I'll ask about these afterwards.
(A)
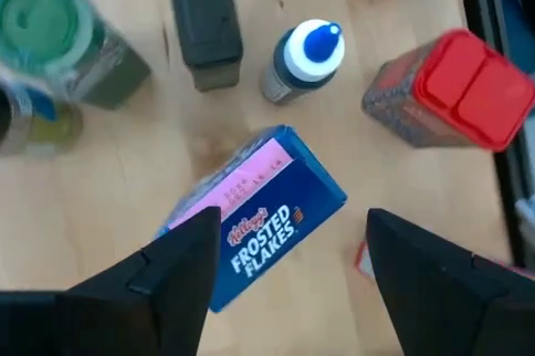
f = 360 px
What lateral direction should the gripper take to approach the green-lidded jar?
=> left
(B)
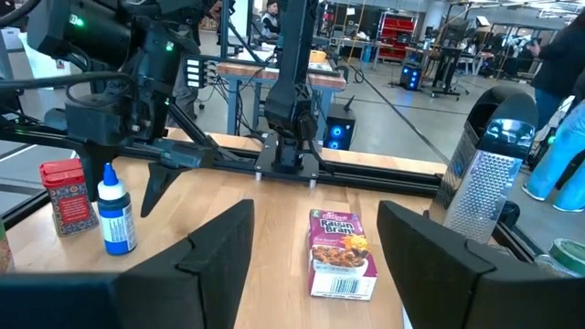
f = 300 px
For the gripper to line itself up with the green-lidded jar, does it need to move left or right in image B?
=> right
